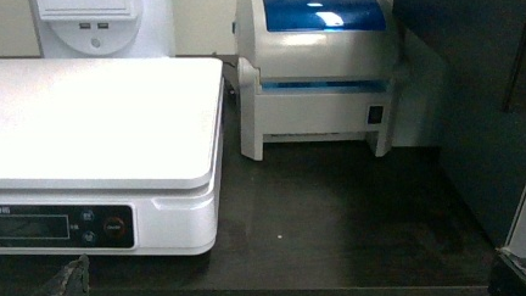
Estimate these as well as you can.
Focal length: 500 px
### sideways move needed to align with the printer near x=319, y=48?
Approximately 6.6 centimetres to the right.

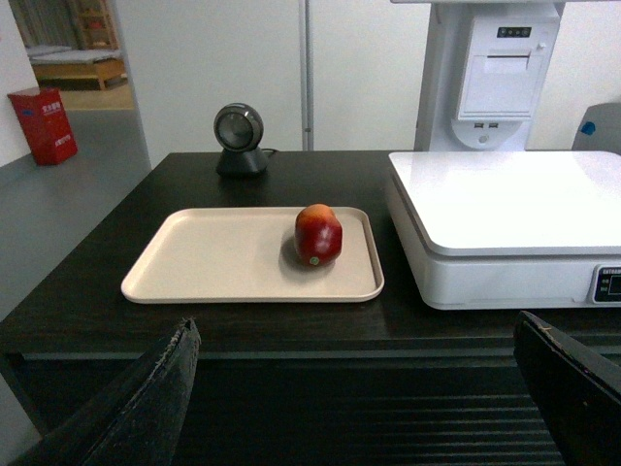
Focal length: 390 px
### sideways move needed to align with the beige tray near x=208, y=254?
Approximately 15.6 centimetres to the left.

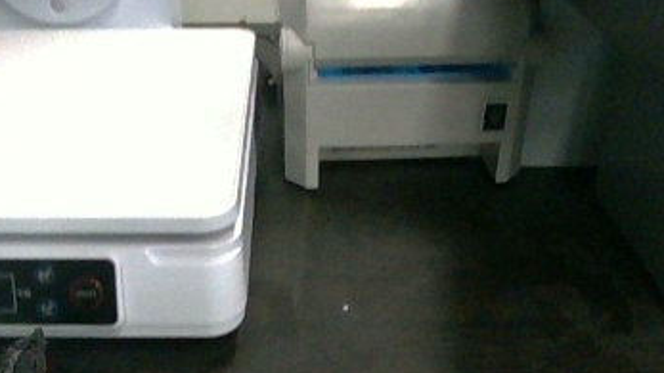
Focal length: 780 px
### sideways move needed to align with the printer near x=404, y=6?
Approximately 6.3 centimetres to the right.

